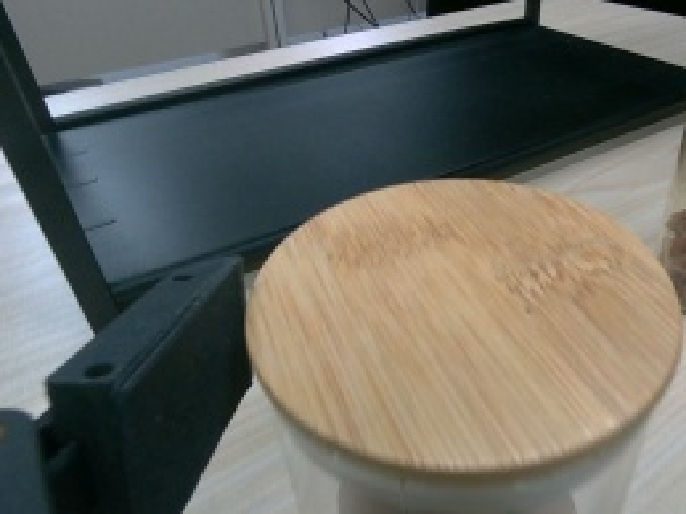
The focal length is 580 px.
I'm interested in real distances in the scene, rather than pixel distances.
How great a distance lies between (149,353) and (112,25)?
65.98 inches

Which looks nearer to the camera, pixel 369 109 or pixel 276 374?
pixel 276 374

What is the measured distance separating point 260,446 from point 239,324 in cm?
9.3

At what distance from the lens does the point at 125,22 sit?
5.072 ft

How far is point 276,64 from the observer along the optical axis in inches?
18.95

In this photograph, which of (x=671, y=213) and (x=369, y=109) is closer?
(x=671, y=213)

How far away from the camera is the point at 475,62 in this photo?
416 mm

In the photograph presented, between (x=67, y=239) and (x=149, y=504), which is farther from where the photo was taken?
(x=67, y=239)

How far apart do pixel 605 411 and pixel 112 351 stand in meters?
0.060

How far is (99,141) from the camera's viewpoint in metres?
0.348

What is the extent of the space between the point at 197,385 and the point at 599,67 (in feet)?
1.301

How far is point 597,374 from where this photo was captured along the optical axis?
0.243 feet

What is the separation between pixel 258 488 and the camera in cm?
16.5

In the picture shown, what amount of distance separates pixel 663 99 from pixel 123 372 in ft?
1.172

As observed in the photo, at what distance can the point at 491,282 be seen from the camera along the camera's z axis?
9.2 centimetres

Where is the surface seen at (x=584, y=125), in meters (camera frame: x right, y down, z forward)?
(0.134, -0.073, 0.303)

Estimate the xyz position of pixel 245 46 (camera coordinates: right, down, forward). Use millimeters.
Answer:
(-277, -609, 1705)

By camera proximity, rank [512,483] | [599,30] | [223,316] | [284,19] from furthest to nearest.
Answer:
[284,19] → [599,30] → [223,316] → [512,483]

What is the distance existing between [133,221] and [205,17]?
4.962ft

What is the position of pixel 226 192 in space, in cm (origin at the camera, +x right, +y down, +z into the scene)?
(-5.5, -3.1, 28.7)

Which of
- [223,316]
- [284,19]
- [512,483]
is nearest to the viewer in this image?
[512,483]

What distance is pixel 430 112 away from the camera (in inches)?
13.73

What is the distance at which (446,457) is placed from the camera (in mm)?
68
